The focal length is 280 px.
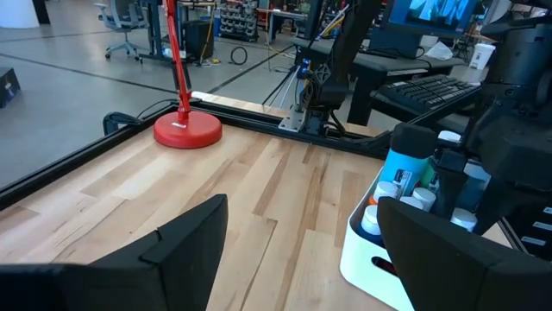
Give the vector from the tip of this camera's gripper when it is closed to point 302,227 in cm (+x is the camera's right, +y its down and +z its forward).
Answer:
(2.6, 8.5, 31.0)

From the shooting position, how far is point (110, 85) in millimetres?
3076

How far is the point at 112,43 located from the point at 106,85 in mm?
1967

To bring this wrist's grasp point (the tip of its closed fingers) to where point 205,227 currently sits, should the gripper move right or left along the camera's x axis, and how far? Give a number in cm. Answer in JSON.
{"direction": "left", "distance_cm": 3.2}

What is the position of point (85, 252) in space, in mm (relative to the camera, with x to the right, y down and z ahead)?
(-236, 116, 338)

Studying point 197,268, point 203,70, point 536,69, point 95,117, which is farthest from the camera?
point 203,70

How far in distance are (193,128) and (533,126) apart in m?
0.544

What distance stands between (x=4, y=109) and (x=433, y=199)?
3.251 metres

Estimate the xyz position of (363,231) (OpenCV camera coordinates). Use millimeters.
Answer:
(96, 83, 313)

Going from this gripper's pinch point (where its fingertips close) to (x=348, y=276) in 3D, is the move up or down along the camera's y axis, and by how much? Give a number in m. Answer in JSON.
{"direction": "down", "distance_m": 0.125}

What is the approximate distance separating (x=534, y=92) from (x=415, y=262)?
254 millimetres

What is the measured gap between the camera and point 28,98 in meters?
2.554

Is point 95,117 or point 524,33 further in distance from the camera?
point 95,117

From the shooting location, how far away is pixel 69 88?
2884 mm

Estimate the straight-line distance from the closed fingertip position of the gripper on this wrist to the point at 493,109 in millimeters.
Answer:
242

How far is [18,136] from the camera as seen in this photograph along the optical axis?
204.1 centimetres

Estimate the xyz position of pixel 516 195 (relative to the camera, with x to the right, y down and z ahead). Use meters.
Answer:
(0.223, 0.035, 0.258)

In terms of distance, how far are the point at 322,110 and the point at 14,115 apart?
2.826 m

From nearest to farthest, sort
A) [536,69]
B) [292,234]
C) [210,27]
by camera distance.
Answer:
[536,69], [292,234], [210,27]

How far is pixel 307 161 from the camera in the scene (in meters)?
0.592

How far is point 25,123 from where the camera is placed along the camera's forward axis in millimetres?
2193

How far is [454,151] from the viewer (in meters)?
0.280

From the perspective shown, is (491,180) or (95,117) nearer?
(491,180)

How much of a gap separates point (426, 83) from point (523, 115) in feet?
2.448

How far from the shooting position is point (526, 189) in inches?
10.03

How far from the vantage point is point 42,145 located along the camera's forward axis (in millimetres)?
1975

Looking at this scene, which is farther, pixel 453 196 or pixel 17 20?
pixel 17 20
